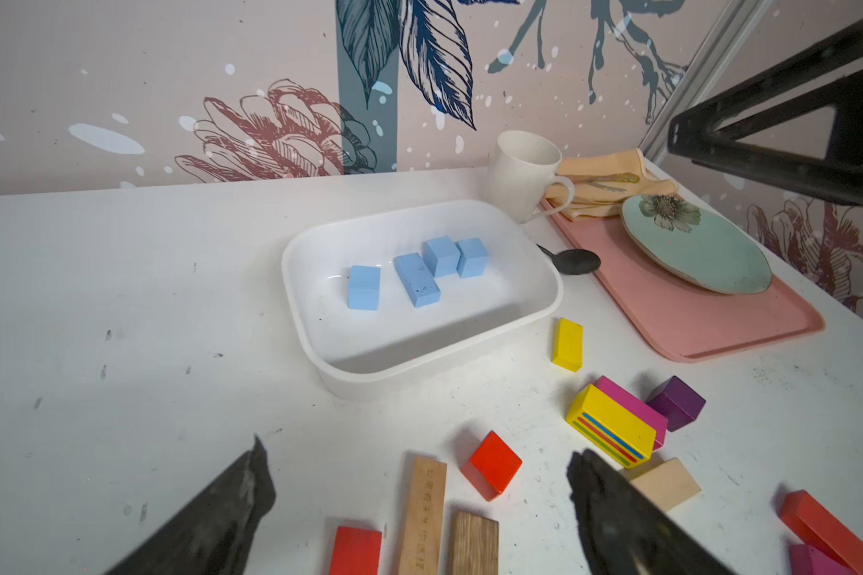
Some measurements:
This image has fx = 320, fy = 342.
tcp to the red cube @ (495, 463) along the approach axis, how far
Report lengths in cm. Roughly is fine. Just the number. 9
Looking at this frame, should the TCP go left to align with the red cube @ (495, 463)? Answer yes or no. No.
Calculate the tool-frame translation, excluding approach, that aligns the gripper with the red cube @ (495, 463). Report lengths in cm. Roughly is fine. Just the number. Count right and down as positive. 6, 13
